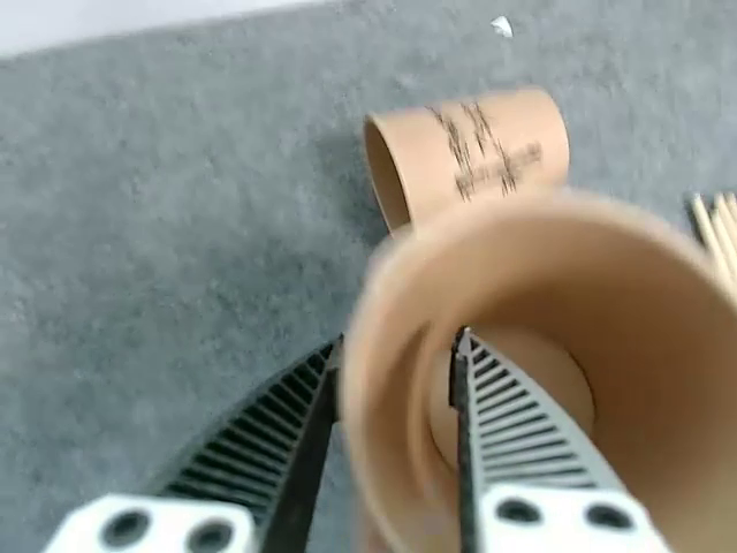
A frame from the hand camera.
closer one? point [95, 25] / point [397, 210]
point [397, 210]
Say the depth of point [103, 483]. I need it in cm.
about 27.0 centimetres
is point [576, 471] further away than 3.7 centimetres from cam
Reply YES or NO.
YES
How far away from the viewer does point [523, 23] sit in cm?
about 35.9 centimetres
